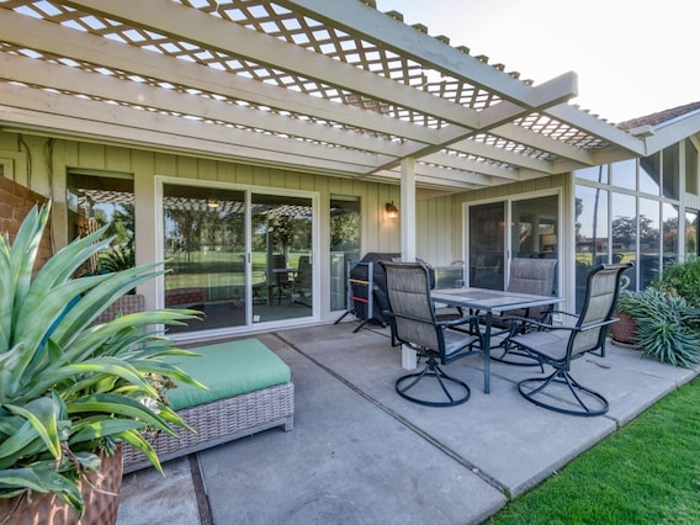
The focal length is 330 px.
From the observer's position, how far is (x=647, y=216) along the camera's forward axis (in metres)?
6.30

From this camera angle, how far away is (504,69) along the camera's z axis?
2381 mm

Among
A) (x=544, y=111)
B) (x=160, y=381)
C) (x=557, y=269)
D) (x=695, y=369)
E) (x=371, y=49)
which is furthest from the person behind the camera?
(x=557, y=269)

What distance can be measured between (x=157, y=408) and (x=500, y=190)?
6363mm

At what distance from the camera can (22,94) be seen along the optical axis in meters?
2.60

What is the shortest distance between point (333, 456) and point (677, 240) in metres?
8.77

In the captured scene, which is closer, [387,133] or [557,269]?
[387,133]

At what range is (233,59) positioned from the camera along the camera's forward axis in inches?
86.8

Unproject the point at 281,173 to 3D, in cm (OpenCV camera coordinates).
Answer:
(-106, -138, 506)

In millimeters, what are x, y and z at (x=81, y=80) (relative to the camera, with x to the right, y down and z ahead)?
(-1971, -1336, 2384)

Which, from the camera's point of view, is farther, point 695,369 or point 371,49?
point 695,369

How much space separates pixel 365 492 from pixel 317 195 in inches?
174

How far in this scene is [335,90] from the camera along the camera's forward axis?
2643 millimetres

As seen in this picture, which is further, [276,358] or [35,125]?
[35,125]

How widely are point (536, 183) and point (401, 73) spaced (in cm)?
417

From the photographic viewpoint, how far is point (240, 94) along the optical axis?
2.39 m

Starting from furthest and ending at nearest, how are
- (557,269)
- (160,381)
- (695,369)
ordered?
(557,269), (695,369), (160,381)

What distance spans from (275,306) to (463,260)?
403 centimetres

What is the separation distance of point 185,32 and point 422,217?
19.2ft

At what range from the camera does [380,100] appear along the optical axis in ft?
7.99

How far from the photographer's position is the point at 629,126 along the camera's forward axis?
5.66 metres

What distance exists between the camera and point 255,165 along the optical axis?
4.81 meters

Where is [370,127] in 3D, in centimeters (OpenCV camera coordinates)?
(18, -121, 296)
